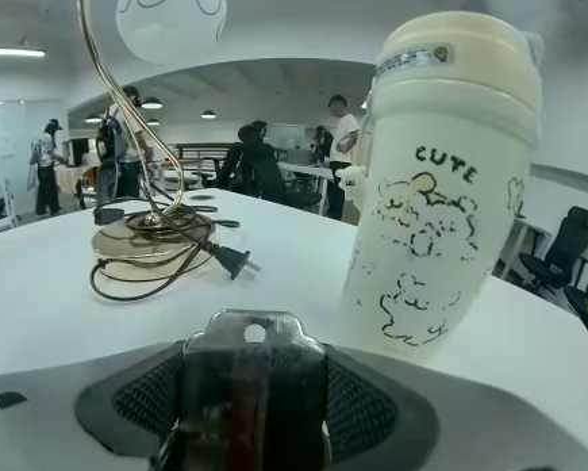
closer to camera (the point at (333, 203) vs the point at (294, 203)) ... The point at (294, 203)
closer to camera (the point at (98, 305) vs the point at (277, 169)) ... The point at (98, 305)
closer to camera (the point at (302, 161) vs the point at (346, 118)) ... The point at (346, 118)
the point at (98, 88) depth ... 2.2 m
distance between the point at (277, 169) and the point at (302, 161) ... 0.8 m
